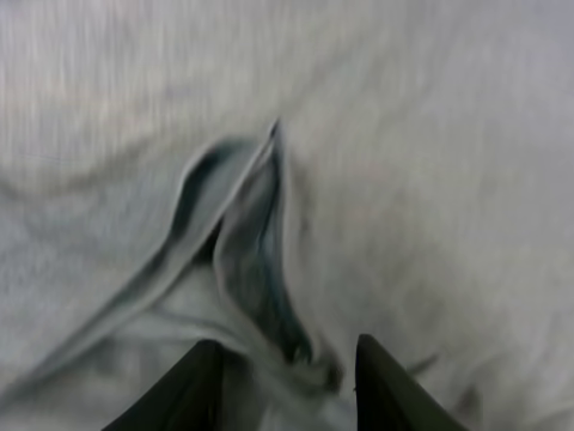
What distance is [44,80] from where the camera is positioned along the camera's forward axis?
97mm

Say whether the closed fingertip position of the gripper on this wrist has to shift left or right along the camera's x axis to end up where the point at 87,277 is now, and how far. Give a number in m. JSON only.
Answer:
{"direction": "left", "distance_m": 0.049}

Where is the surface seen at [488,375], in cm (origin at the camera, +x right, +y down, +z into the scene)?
(7.2, 5.7, 13.7)

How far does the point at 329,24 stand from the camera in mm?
127

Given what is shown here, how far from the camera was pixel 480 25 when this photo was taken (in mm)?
150

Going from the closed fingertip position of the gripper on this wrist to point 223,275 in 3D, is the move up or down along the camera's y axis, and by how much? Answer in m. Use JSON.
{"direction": "up", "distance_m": 0.018}

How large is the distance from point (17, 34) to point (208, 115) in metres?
0.050

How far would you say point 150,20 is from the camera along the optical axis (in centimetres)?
10.7

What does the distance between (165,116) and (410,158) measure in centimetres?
8.1

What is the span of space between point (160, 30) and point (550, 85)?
0.157 m

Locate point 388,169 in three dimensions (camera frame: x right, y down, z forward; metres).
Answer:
(0.034, -0.015, 0.130)

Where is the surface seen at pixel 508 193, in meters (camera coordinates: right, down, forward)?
(0.086, -0.009, 0.148)

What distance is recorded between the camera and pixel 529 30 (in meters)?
0.160

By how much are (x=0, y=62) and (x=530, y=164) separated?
178mm

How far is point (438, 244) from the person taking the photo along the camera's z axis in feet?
0.441

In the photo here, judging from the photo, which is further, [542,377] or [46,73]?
[542,377]

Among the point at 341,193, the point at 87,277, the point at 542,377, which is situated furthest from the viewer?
the point at 542,377

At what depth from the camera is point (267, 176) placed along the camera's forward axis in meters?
0.112

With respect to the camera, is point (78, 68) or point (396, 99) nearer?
point (78, 68)

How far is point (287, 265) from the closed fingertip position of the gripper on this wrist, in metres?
0.026

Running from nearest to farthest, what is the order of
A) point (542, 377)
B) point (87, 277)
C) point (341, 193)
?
point (87, 277), point (341, 193), point (542, 377)

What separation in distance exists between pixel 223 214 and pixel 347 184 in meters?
0.042

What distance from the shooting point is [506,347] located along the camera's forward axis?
0.462 feet

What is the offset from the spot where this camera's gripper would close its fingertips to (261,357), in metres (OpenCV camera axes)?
(-0.007, 0.005, 0.012)

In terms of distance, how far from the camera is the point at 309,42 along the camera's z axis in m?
0.124

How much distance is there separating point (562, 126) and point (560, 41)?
3.9 cm
